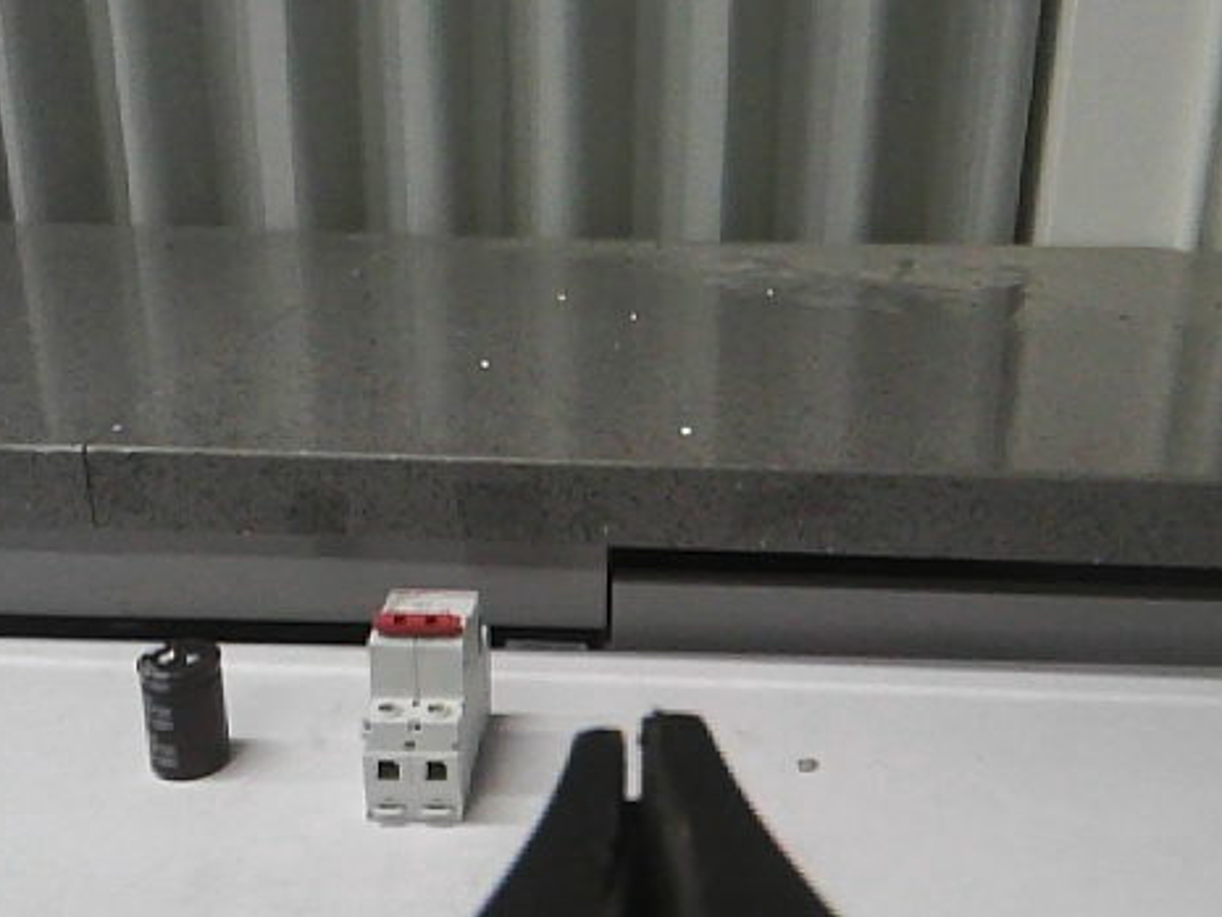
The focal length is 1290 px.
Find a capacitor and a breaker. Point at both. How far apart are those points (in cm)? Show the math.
Capacitor: pixel (177, 671), depth ≈ 48.2 cm
Breaker: pixel (429, 645), depth ≈ 46.6 cm
Gap in the image plane ≈ 9.6 cm
Depth gap = 48.2 - 46.6 = 1.6 cm
Total distance = √(gap in the image plane² + depth gap²) = √(9.6² + 1.6²) = 9.7 cm
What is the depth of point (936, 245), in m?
1.119
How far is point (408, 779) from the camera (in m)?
0.466
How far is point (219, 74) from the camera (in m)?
1.128
